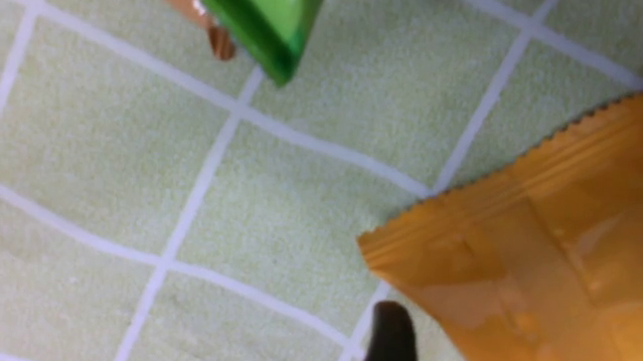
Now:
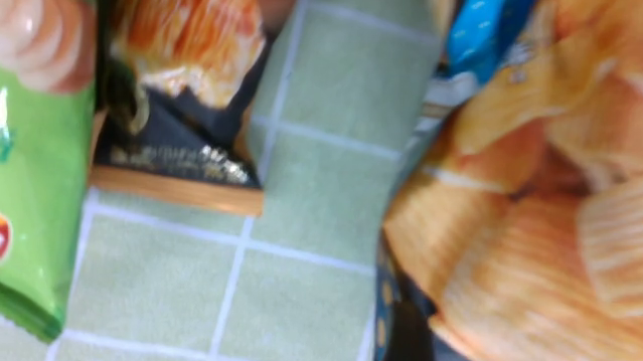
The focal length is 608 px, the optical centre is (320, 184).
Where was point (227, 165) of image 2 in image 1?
out of view
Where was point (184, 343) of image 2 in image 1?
[409, 162]
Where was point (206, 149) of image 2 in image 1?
out of view
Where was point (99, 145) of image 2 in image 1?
out of view
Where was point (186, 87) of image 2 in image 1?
out of view
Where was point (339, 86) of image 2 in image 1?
out of view
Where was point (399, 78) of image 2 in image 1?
out of view
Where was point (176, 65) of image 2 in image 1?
out of view
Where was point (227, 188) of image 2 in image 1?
out of view
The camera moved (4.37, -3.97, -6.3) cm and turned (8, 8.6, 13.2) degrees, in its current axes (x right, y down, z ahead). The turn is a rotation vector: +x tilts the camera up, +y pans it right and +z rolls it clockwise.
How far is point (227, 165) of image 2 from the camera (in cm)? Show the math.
In image 1: out of view, so can't triangulate
Depth ~ 18.2 cm
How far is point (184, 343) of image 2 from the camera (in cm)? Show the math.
In image 1: (409, 162)
Lens distortion: small
Without the rotation = (409, 162) rotated by (-8, -8.6, -13.2) degrees = (320, 237)
Parallax in x = 320 - 184 = 136 px
Pixels from centre = 320 - 320 = 0 px
Depth = (focal length * move right - pixels from centre * move ahead) / parallax = (608 * 4.37 - 0 * (-6.3)) / 136 = (2656.96 - 0) / 136 = 2656.96 / 136 = 19.5 cm
